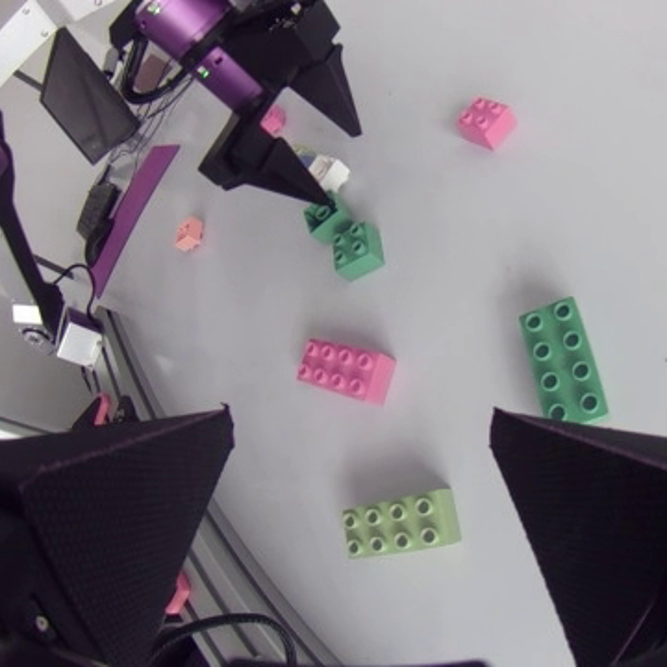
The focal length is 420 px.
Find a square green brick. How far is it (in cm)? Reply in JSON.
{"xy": [356, 241], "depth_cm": 29.8}
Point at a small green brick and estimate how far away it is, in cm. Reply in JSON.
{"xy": [406, 525], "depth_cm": 20.1}
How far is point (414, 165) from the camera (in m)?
0.321
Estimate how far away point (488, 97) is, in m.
0.300
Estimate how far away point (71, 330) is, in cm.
48.4
